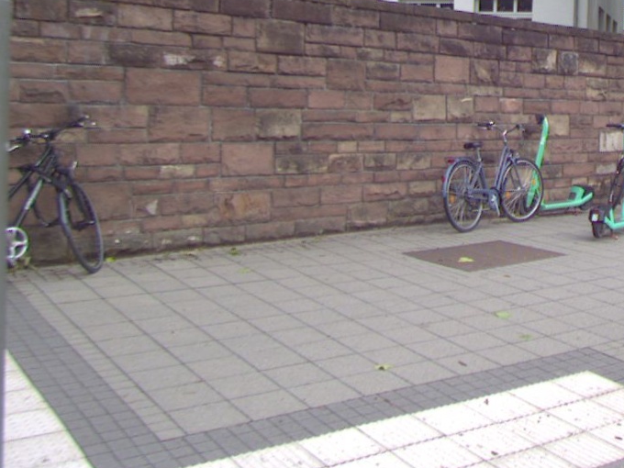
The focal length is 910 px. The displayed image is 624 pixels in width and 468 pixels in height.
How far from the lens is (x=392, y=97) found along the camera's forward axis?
920cm

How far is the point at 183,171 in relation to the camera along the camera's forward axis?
798 cm

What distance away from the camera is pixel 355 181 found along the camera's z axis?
9095 mm

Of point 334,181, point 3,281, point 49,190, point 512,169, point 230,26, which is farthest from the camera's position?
point 512,169

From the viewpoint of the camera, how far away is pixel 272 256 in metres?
7.70

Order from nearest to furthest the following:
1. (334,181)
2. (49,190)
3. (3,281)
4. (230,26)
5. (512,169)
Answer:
(3,281)
(49,190)
(230,26)
(334,181)
(512,169)

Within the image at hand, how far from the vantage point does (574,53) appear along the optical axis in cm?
1085

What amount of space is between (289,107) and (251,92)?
427 mm

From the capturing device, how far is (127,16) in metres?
7.52

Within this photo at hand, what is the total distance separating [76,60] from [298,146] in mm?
2163

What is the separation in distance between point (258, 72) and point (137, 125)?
3.87ft

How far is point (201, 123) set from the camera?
801cm

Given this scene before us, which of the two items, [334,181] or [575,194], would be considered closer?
[334,181]

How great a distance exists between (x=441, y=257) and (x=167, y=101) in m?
2.59

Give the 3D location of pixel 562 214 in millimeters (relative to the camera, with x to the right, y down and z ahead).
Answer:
(2896, -187, 10377)

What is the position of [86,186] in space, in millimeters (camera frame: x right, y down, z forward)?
(-1686, -371, 7547)

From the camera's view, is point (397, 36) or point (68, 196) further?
point (397, 36)

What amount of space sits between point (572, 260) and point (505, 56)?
3.41 metres

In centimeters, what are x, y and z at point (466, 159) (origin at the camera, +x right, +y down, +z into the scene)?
(156, -71, 920)

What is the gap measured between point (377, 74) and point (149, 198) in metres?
2.60

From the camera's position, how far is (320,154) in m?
8.78

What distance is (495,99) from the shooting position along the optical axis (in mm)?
10155

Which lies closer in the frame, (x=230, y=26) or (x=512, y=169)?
(x=230, y=26)
